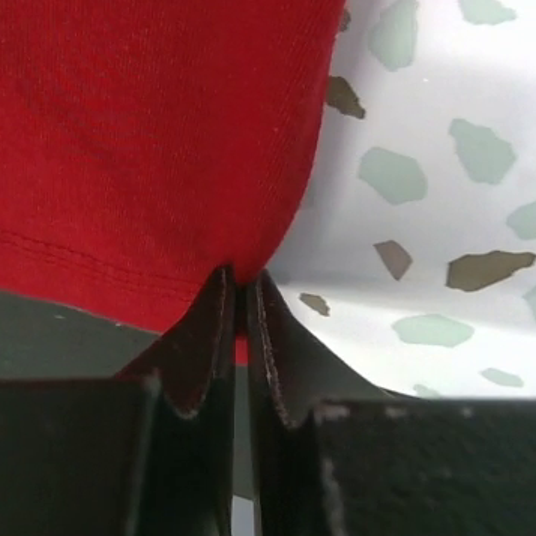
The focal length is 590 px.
[request] How far to the left or right of where the gripper is pointing is the red cloth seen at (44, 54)?
[reply] Left: 1.5 inches
[request] How far does the hand have to reach forward to get level with the red cloth?
[reply] Approx. 0.5 inches
